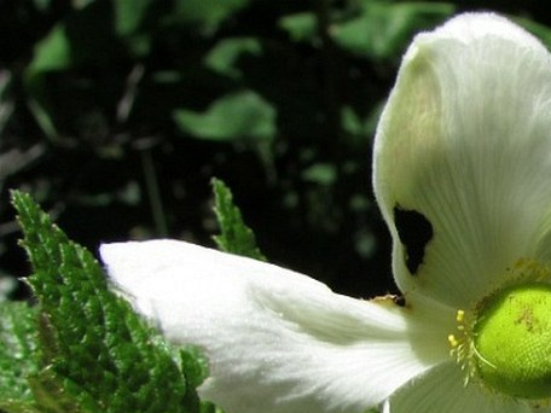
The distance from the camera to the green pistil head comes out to 12.3 cm.
